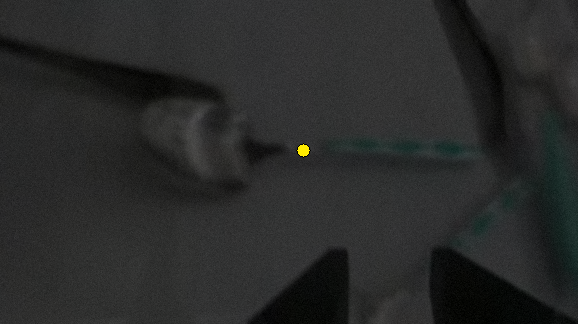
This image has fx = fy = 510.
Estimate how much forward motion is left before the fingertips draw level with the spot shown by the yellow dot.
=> 111 mm in the pointing direction.
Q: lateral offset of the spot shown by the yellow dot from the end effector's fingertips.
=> 27 mm left or so.
